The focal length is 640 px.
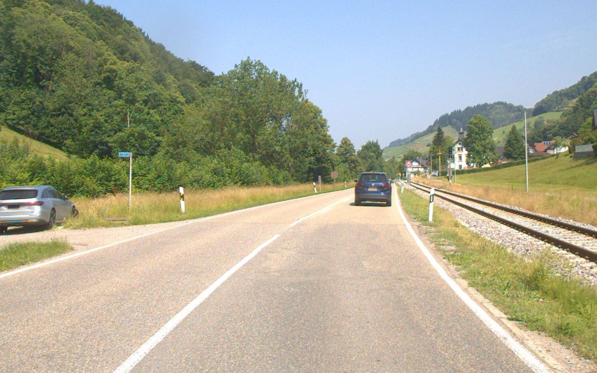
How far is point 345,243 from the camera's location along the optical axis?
49.4ft

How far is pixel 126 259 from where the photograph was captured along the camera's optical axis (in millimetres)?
12062

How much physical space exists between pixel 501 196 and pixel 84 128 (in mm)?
48854

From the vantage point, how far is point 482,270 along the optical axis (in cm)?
1057

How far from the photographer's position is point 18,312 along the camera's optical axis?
7.26 metres

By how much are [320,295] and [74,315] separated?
3144mm

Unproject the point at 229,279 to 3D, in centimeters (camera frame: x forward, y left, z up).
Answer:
(975, 104, -135)

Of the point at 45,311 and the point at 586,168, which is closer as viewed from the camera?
the point at 45,311

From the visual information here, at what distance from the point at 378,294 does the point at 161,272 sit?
378 cm

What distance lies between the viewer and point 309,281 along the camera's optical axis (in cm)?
987

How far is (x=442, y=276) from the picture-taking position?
10.1 m

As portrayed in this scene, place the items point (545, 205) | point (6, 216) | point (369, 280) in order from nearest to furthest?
point (369, 280) → point (6, 216) → point (545, 205)

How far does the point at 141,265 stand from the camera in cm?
1117

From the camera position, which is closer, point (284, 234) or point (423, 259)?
point (423, 259)

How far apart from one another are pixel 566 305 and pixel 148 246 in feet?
30.6

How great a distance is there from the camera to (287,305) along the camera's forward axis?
314 inches

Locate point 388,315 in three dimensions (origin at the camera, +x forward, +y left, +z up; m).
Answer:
(7.37, -1.03, -1.40)

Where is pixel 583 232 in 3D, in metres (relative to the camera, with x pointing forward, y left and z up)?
(18.56, -8.13, -1.24)

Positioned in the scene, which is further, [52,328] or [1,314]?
[1,314]

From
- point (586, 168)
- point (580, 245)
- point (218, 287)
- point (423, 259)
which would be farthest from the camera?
point (586, 168)

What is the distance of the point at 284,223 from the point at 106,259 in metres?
9.49

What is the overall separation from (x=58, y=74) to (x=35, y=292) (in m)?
70.6

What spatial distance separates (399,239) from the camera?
15.8 meters
